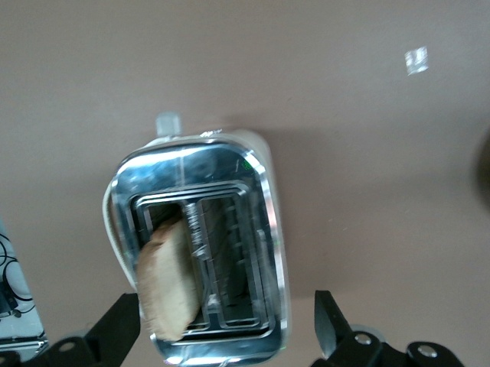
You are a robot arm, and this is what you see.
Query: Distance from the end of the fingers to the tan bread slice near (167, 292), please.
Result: about 4.8 in
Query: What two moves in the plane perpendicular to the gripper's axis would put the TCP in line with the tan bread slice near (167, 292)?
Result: left 2.4 in, down 1.6 in
